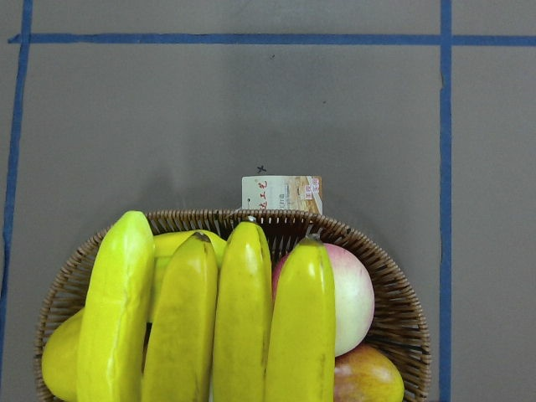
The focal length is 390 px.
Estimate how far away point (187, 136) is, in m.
0.363
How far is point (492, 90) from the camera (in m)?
0.352
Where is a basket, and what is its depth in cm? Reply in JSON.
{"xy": [399, 332], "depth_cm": 31.4}
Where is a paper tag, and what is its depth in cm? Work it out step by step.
Location: (263, 192)
Opposite edges: (242, 194), (321, 194)
Size in pixels = 321 - 242 = 79 px
True size: about 7.1 cm
Depth = focal length * true size / size in pixels = 390 * 7.1 / 79 = 35.1 cm
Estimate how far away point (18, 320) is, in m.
0.358
